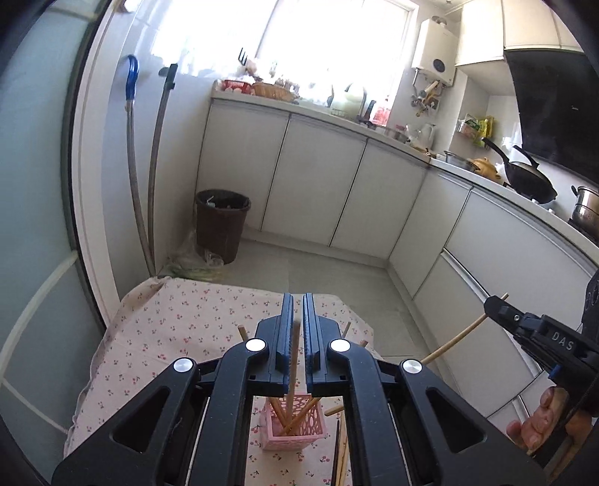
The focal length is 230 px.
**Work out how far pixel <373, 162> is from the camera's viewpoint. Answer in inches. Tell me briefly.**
The range from the camera to pixel <373, 162> is 43 inches.

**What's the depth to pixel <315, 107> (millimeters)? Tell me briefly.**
The camera is separated from pixel <315, 107> by 1386 millimeters.

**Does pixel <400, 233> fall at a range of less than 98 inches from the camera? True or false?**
True.

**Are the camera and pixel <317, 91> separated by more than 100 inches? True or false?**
False.

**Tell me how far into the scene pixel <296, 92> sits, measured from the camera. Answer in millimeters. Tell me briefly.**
Measured from the camera, pixel <296, 92> is 1397 millimeters away.

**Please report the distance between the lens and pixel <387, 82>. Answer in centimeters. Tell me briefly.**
Looking through the camera, pixel <387, 82> is about 139 centimeters away.

